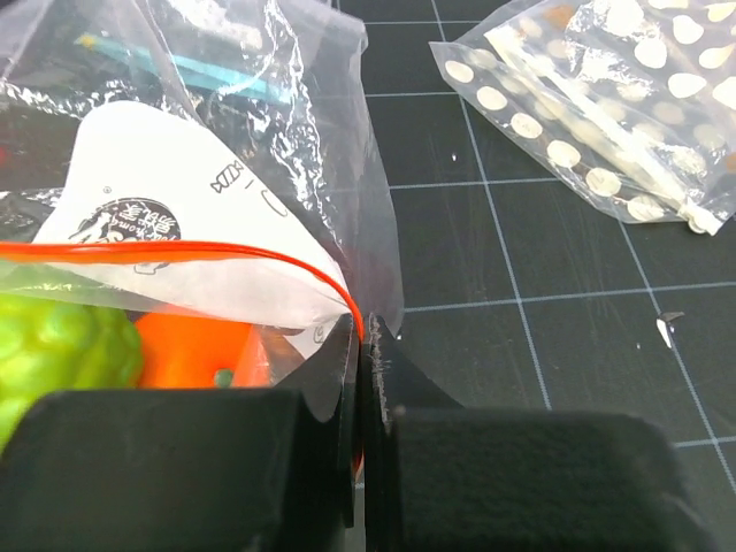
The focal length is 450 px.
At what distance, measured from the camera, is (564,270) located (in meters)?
0.340

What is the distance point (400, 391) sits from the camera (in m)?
0.085

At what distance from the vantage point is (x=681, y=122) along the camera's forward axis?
39.0 centimetres

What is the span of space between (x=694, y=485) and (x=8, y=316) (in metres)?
0.356

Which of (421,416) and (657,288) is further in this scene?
(657,288)

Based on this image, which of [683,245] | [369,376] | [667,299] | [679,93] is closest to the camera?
[369,376]

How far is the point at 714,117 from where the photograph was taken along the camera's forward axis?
374 mm

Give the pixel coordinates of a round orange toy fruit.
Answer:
(197, 346)

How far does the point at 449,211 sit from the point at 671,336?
184mm

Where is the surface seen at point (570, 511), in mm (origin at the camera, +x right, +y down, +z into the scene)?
(13, 16, 29)

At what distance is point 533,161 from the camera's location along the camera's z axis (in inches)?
15.31

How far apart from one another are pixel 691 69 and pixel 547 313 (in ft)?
0.886

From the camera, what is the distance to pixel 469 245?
13.60 inches

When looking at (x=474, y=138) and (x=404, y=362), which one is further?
(x=474, y=138)

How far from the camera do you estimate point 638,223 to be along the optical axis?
1.197 feet

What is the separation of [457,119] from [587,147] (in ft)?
0.385

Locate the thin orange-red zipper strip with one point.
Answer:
(174, 246)

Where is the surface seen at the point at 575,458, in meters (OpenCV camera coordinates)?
(0.015, 0.013, 0.032)

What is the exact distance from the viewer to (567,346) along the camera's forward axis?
312 mm
